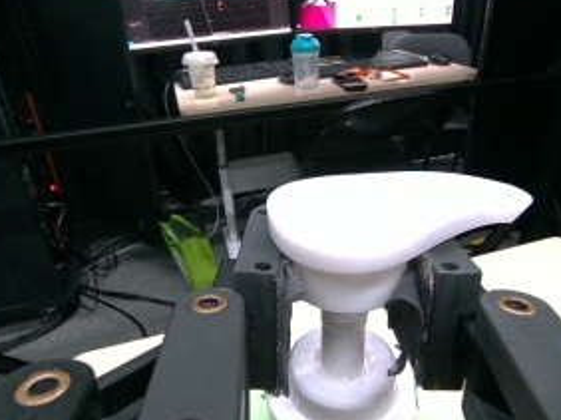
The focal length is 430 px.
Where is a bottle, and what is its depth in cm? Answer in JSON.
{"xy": [305, 44], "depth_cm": 125.7}
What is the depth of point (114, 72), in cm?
144.6
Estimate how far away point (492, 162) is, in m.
1.469
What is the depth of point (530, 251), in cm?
71.0
